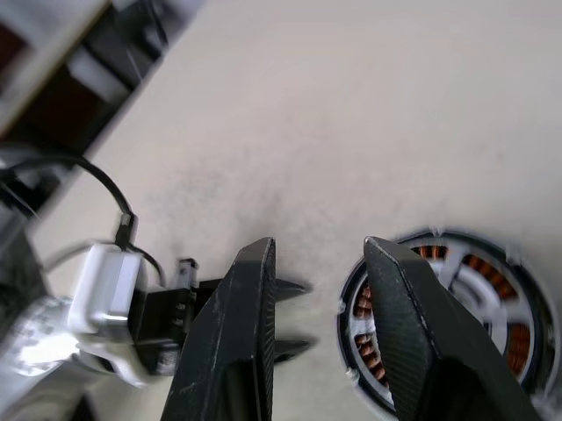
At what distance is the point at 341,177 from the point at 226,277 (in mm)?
194

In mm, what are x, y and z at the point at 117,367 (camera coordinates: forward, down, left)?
(203, 93, 96)

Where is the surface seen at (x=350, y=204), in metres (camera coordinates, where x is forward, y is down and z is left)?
(0.240, -0.004, -0.050)

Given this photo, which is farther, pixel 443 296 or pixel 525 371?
pixel 525 371

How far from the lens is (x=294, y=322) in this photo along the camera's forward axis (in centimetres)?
22.2

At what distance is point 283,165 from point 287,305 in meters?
0.122

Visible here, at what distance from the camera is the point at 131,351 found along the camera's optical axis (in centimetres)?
18.9

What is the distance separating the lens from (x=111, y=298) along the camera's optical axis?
0.171 m

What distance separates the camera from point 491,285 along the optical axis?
151 mm

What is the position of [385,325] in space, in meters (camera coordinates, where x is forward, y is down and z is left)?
(0.080, 0.027, -0.025)

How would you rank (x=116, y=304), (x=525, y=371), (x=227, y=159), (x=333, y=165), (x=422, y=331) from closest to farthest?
(x=422, y=331)
(x=525, y=371)
(x=116, y=304)
(x=333, y=165)
(x=227, y=159)

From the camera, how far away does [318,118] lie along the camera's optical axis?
0.981 ft

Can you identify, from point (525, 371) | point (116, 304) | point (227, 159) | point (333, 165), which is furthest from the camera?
point (227, 159)

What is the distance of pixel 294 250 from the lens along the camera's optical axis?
24.9cm

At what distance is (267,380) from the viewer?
0.064 m

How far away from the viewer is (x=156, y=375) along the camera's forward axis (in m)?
0.212

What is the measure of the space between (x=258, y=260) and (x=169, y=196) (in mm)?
322

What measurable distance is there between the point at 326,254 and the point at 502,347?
0.114 meters

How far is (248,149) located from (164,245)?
125mm

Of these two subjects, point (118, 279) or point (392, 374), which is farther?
point (118, 279)

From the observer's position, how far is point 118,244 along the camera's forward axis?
0.640 ft

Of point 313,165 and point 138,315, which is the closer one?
point 138,315

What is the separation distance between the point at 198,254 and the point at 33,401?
0.148 m
